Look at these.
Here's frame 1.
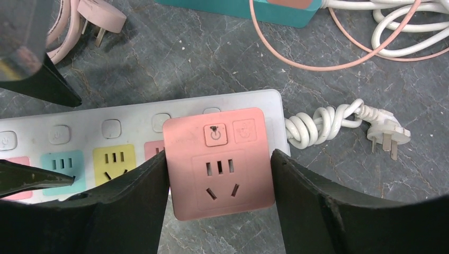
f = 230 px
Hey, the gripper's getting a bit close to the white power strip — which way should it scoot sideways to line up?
Left
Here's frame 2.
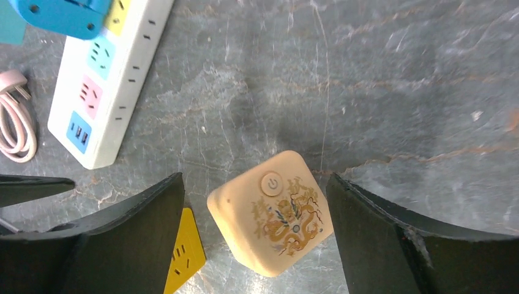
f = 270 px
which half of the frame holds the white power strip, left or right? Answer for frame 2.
Left
